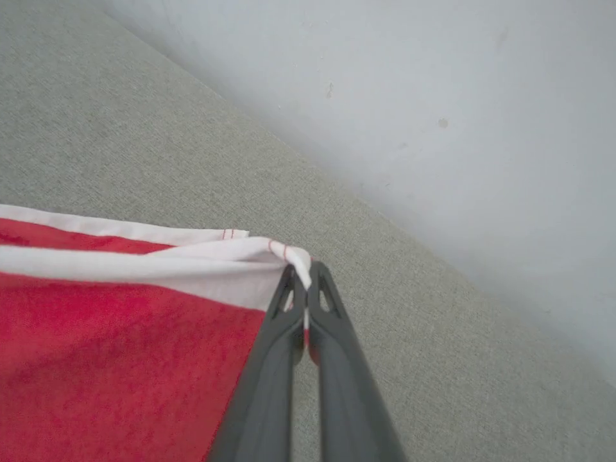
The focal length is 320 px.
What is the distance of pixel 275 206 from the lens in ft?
0.781

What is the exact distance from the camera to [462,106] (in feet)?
1.021

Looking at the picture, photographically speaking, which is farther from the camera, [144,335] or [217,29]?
[217,29]

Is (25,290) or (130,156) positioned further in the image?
(130,156)

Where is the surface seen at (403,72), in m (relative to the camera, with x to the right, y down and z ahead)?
(0.096, -0.158, 0.323)

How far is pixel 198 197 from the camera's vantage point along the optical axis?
0.744ft

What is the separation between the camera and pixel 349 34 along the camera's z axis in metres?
0.331

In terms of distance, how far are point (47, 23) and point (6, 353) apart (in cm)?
32.8

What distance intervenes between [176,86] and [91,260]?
184 mm

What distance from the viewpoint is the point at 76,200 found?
20.6 centimetres

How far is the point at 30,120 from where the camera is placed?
23.6 cm

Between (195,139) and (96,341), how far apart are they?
0.165 metres

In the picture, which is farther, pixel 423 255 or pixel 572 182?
pixel 572 182

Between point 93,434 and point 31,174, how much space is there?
172 millimetres

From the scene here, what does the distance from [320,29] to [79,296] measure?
0.334 m

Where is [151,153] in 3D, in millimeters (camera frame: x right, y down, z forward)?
(-118, -59, 242)

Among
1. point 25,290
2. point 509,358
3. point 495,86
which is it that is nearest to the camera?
point 25,290

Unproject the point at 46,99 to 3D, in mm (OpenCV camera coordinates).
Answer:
(-207, -104, 251)

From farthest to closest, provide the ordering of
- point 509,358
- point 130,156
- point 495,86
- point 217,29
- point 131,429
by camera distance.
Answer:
point 217,29 > point 495,86 > point 130,156 > point 509,358 > point 131,429

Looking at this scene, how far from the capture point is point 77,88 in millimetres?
265

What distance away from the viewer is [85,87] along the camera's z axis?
26.8 centimetres

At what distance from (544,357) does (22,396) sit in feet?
1.059

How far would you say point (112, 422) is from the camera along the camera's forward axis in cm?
15.2
